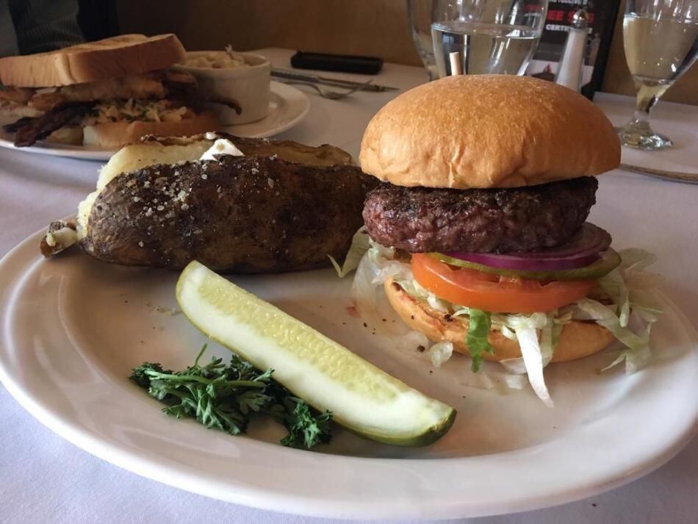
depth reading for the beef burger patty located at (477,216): 13.8 inches
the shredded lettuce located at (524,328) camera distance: 13.9 inches
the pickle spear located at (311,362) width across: 0.9 inches
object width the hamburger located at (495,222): 4.7 inches
